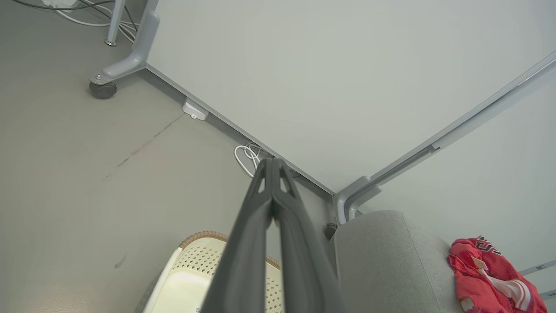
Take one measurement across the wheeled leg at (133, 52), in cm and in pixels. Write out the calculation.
True size: about 28.6 cm
Edges: (95, 97), (158, 25)
Size in pixels = sqrt((158 - 95)^2 + (97 - 25)^2) = 96 px
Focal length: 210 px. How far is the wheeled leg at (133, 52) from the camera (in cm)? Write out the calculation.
Depth = focal length * true size / size in pixels = 210 * 28.6 / 96 = 62.6 cm
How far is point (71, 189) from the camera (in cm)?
42.6
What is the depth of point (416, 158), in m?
0.793
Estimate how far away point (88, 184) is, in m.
0.453
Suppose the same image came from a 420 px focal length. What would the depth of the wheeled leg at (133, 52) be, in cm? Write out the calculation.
Depth = focal length * true size / size in pixels = 420 * 28.6 / 96 = 125.1 cm
